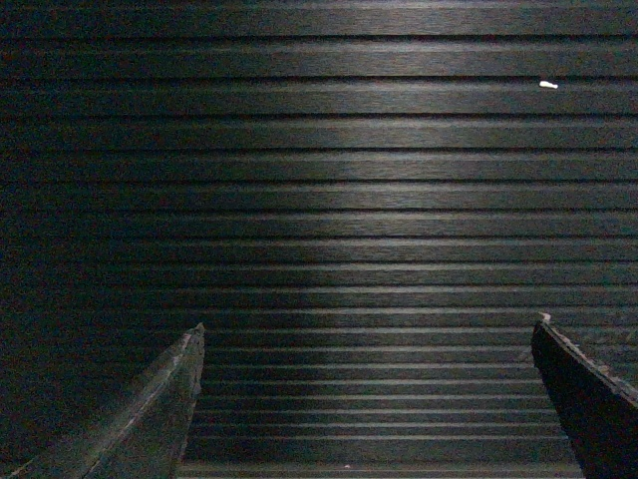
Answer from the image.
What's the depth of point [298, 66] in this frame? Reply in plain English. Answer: The depth is 24.2 centimeters.
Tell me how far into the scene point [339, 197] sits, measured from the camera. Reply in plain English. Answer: Estimated at 28.5 centimeters.
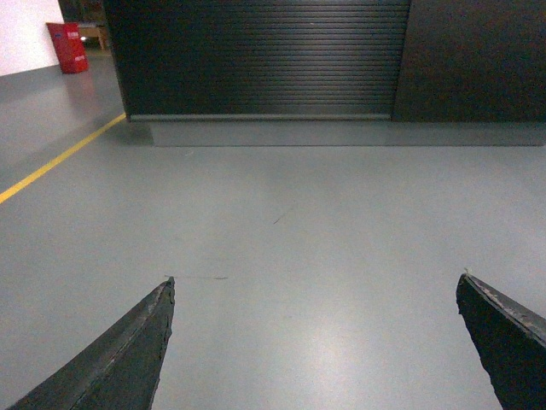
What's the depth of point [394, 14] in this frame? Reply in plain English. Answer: The depth is 150.2 centimeters.
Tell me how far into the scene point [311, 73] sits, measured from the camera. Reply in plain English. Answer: Estimated at 163.5 centimeters.
